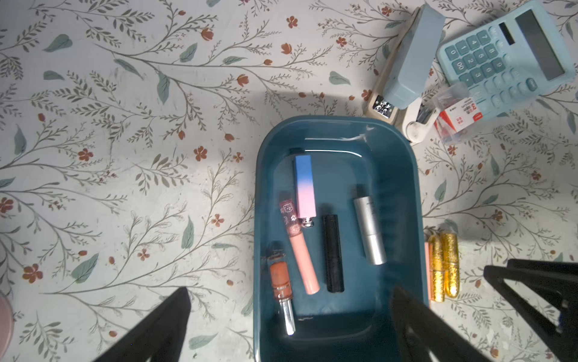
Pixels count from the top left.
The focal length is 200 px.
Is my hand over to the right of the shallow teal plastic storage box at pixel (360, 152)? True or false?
false
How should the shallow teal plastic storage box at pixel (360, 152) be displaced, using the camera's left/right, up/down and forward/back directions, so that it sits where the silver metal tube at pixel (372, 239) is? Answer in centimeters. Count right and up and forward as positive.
0.7, -9.8, -2.1
